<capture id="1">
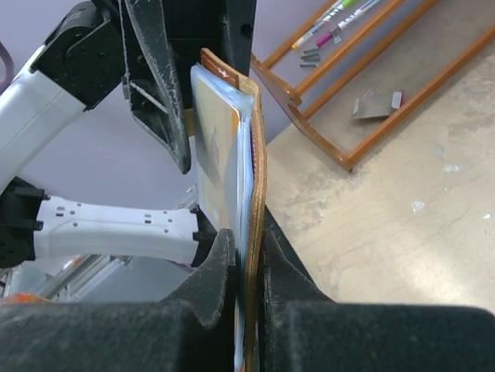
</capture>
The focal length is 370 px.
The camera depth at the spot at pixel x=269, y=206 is 0.670 m.
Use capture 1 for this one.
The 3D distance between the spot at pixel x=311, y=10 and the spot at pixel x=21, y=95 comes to 0.527 m.
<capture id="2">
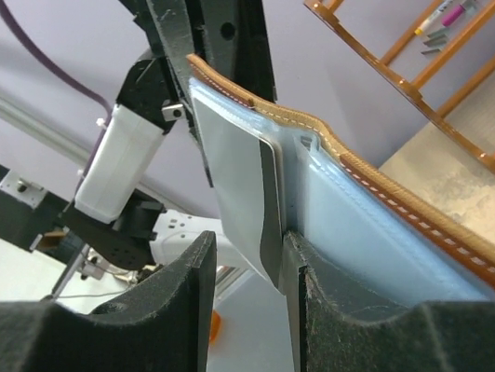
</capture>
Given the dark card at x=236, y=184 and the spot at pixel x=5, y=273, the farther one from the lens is the spot at pixel x=5, y=273.
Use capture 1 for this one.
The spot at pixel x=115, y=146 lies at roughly 0.711 m from the camera.
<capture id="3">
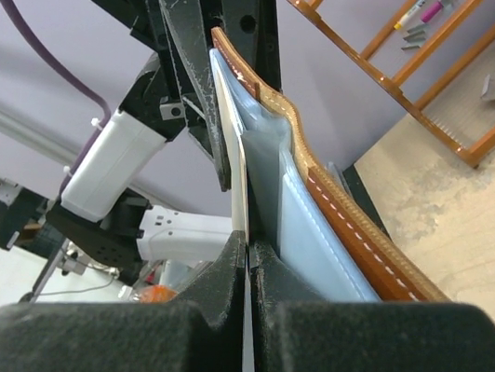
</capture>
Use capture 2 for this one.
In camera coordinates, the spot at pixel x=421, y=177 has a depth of 0.584 m.
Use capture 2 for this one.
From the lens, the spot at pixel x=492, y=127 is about 0.511 m away.
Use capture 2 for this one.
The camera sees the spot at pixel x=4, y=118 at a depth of 0.688 m.
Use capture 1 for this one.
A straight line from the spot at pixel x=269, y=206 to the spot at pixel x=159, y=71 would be 0.488 m long.
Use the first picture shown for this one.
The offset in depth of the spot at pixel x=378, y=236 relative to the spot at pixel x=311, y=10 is -0.161 m.
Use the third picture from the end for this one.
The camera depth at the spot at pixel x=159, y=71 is 0.200 m.
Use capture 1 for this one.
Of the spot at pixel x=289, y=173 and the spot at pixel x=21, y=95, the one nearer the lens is the spot at pixel x=21, y=95.
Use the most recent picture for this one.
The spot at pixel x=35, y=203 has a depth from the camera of 1.144 m.
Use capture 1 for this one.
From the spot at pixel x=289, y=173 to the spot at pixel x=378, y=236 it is 0.227 m.
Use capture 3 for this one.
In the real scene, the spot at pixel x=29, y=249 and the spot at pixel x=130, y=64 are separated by 2.907 m, point to point.
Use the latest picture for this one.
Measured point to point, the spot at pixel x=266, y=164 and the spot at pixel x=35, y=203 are 1.226 m apart.
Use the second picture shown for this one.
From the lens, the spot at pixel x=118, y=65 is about 0.653 m away.
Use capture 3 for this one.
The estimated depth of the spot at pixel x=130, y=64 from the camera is 0.631 m.
